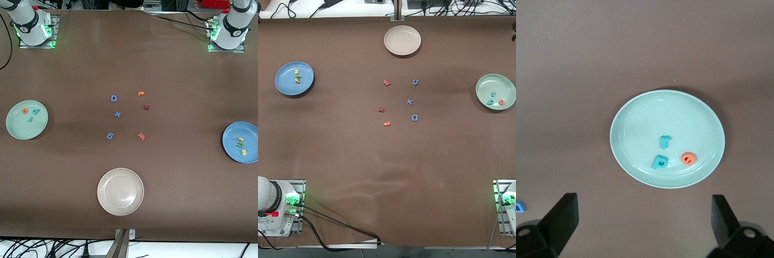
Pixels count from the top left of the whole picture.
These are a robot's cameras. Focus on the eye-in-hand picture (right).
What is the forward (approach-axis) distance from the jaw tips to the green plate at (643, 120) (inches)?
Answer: around 9.6 in
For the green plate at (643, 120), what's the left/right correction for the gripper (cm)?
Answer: 2.0 cm left
